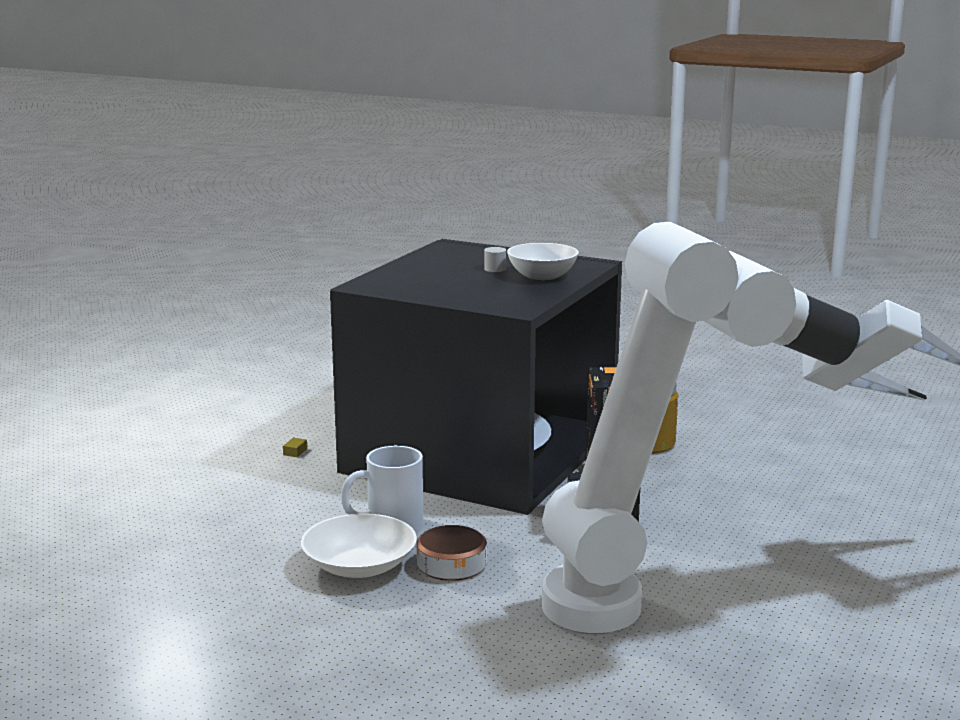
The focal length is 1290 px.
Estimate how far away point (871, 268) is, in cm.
284.8
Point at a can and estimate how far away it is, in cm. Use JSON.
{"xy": [451, 552], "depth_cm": 152.8}
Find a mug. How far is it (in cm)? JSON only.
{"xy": [391, 485], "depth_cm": 161.3}
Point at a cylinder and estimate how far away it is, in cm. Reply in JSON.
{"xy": [495, 259], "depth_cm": 181.8}
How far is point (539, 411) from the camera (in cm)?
200.1
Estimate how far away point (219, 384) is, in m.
2.16
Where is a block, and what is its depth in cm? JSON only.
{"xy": [295, 447], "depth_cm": 187.1}
